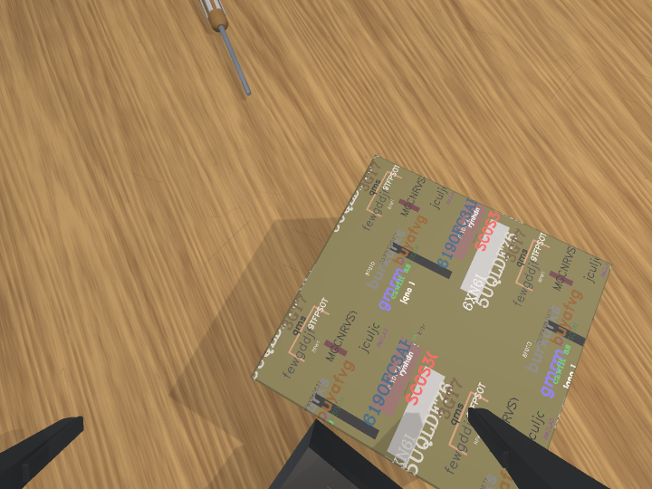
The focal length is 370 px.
The screwdriver at pixel <221, 26> has a depth from the camera of 247 millimeters.
In terms of distance to the camera, between the box at pixel <434, 328> and the spot at <477, 32> the larger belongs to the spot at <477, 32>.
The range from the camera to the spot at <389, 52> is 247 millimeters.
In the depth comparison of the spot at <48, 423> and the spot at <504, 301>, the closer one is the spot at <504, 301>.
From the viewpoint of this photo, the spot at <223, 478> is 182 millimeters away.
In the real scene, the box at pixel <434, 328> and the spot at <389, 52> are separated by 199 millimeters, point to point.
distance from the spot at <48, 423> to the screwdriver at pixel <221, 26> is roughly 258 millimeters
The camera sees the spot at <183, 183> at a depth of 225 millimeters.
